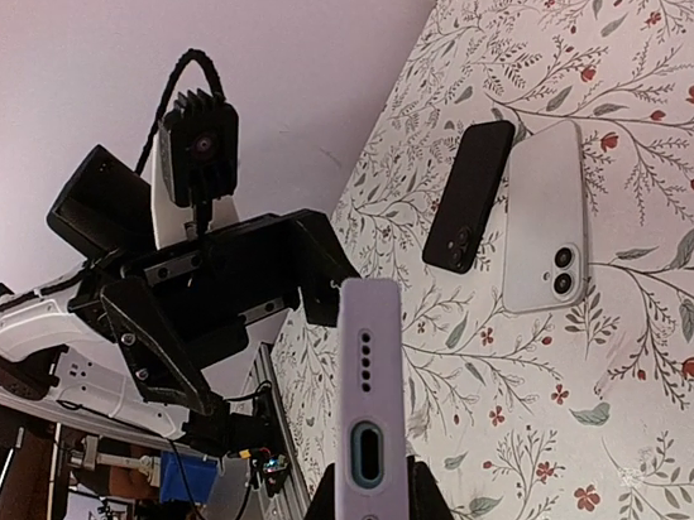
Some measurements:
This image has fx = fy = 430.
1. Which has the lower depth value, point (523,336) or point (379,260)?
point (523,336)
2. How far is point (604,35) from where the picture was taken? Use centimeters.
27.5 cm
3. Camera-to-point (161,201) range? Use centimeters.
21.1 cm
